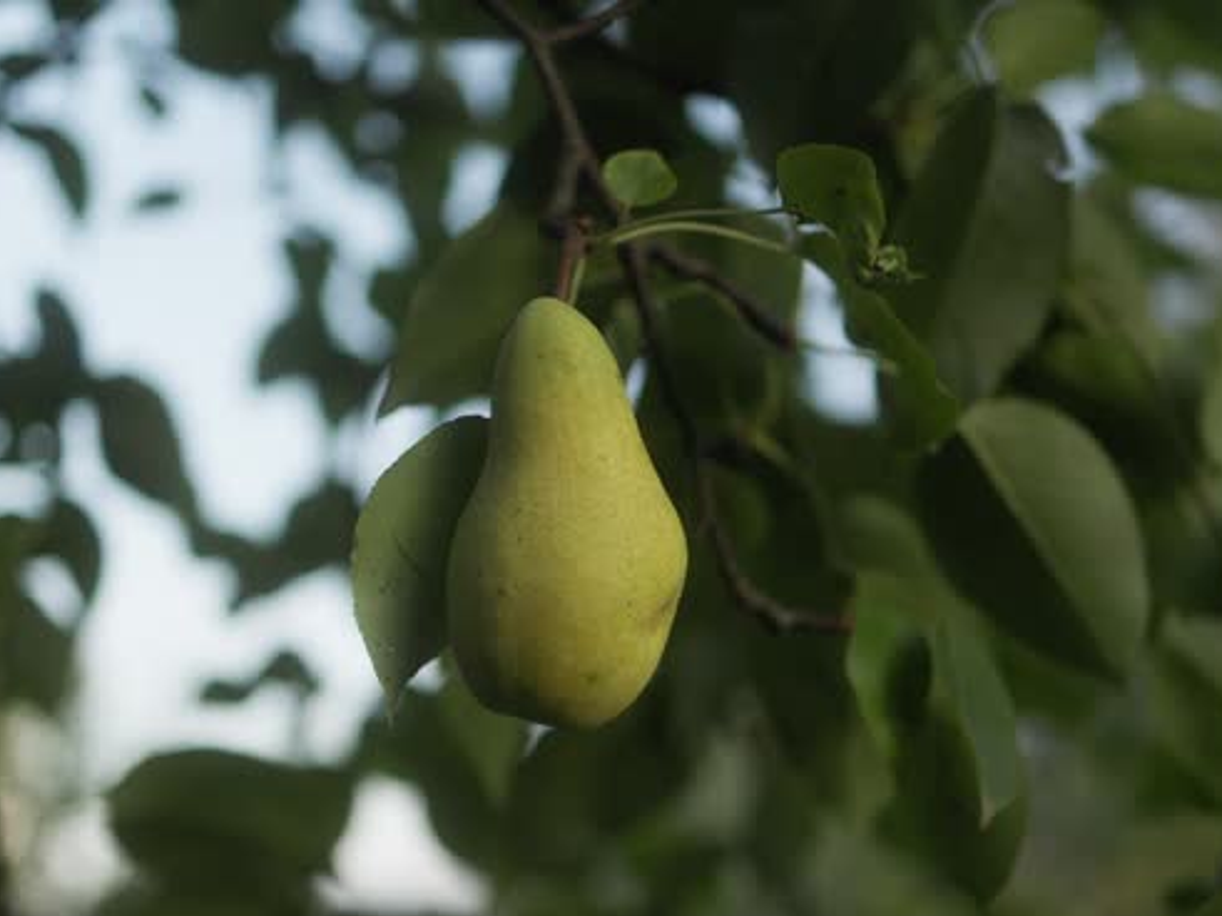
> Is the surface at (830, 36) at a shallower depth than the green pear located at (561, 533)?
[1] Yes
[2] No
2
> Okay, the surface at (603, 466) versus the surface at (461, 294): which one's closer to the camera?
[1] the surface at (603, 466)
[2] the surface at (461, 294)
1
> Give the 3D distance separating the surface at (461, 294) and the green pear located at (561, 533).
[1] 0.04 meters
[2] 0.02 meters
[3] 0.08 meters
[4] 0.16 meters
4
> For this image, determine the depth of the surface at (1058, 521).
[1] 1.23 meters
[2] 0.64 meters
2
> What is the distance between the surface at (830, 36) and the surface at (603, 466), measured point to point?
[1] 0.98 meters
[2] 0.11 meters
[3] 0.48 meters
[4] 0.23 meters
4
